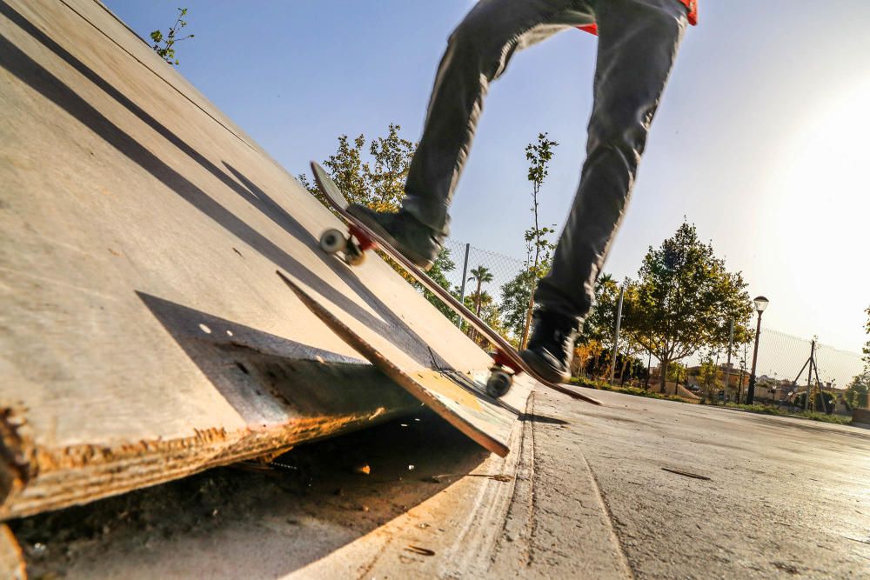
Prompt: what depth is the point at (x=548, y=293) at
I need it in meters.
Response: approx. 1.19 metres

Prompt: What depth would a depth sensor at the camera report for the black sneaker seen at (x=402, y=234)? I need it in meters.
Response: approx. 1.30 metres

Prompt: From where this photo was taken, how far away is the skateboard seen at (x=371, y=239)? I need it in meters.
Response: approx. 1.28 metres

